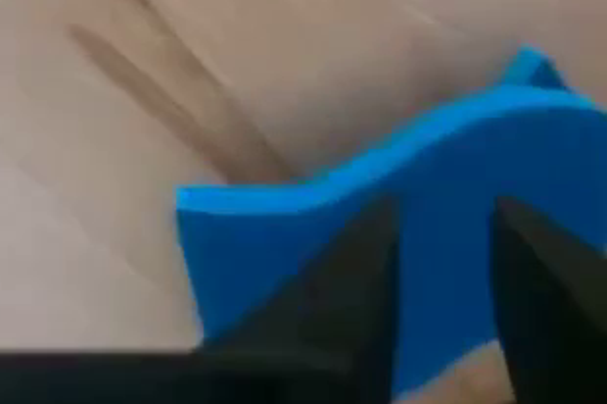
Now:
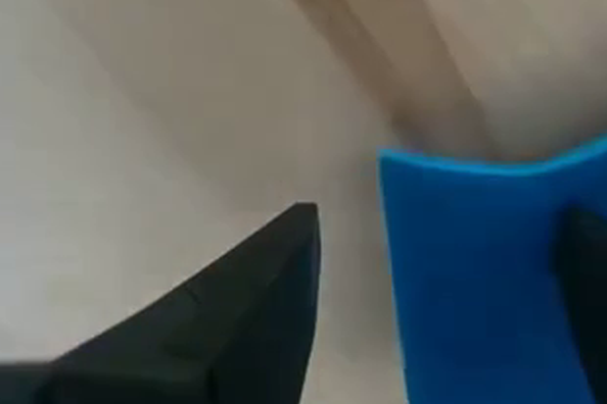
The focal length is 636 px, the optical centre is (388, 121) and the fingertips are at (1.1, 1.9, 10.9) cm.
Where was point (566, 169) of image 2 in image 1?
[319, 195]
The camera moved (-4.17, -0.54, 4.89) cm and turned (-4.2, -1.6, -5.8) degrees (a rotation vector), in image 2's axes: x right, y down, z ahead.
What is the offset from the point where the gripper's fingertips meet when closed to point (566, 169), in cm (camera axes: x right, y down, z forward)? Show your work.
In image 1: (319, 195)
Lens distortion: small
Corrected for the turn = (319, 195) rotated by (4.2, 1.6, 5.8) degrees = (333, 142)
Shift in x = 333 - 566 = -233 px
Pixels from centre = 333 - 388 = -55 px
Depth = (focal length × move right - pixels from centre × move ahead) / shift = (636 × (-4.17) - (-55) × 4.89) / (-233) = (-2652.12 - (-268.95)) / (-233) = -2383.17 / (-233) = 10.2 cm
Right of the camera = (x - centre x) × depth / focal length = (566 - 388) × 10.2 / 636 = 2.9 cm
Down from the camera = (y - centre y) × depth / focal length = (169 - 121) × 10.2 / 636 = 0.8 cm
Offset = (right, down, depth) - fingertips = (2.9, 0.8, 10.2) - (1.1, 1.9, 10.9) = (1.8, -1.1, -0.7) cm
Is that point where the fingertips would close? maybe
